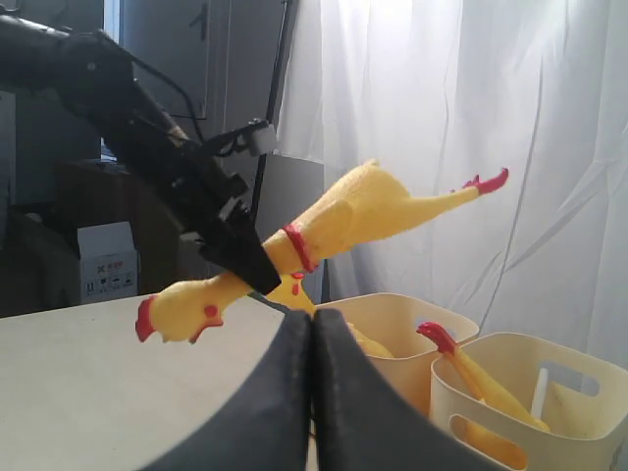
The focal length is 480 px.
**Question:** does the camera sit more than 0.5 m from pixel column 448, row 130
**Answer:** Yes

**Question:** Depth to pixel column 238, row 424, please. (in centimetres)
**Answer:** Somewhere near 7.0 cm.

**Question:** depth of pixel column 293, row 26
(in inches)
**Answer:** I'd say 52.4 in.

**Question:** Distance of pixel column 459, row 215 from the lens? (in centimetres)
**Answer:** I'd estimate 91.8 cm.

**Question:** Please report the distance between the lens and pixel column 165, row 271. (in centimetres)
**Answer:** Close to 204.6 cm.

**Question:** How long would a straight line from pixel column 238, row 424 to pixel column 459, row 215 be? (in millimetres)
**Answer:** Roughly 896 mm.

